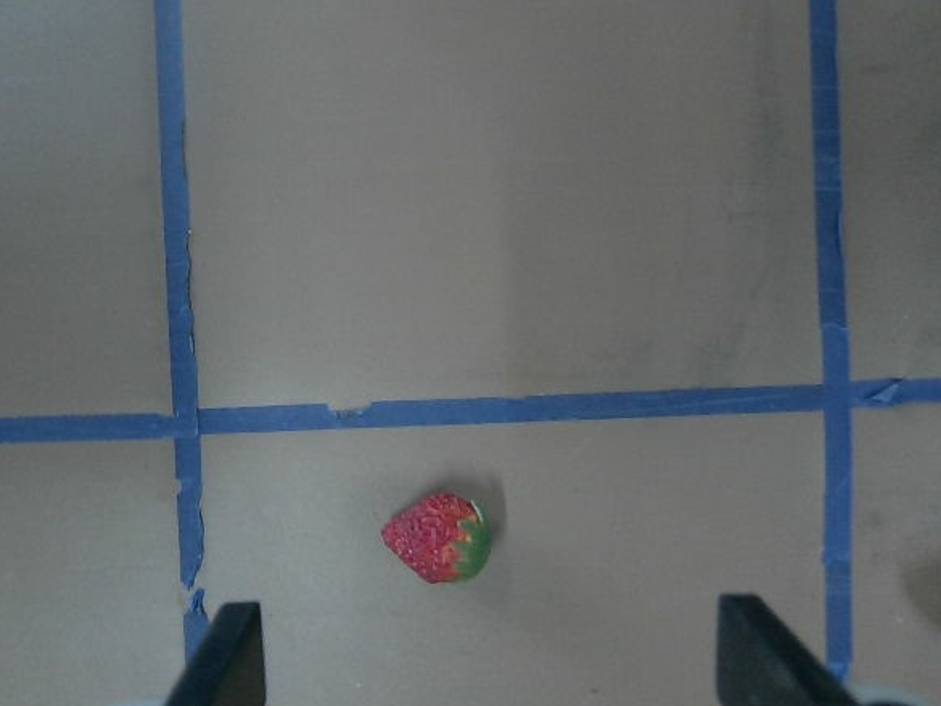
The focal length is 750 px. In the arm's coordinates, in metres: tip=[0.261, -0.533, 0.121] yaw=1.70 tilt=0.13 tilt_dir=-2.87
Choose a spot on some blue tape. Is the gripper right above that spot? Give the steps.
Blue tape: pixel (806, 396)
Spot straight below the gripper: (472, 518)
Error right in the picture ≈ 0.124 m
Error up in the picture ≈ 0.039 m
Picture right, in the arm's axes = (cos(yaw), sin(yaw)) = (cos(1.70), sin(1.70)) = (-0.129, 0.992)
Picture up, in the arm's axes = (-sin(yaw), cos(yaw)) = (-0.992, -0.129)
Move = error right * picture right + error up * picture up = 0.124 * (-0.129, 0.992) + 0.039 * (-0.992, -0.129) = (-0.055, 0.118) m
Target = tip + move = (0.261, -0.533) + (-0.055, 0.118) = (0.206, -0.415) m
Length of the move = sqrt((-0.055)^2 + 0.118^2) = 0.130 m
Lined up (within 0.02 m)? 0.130 >= 0.02, so no
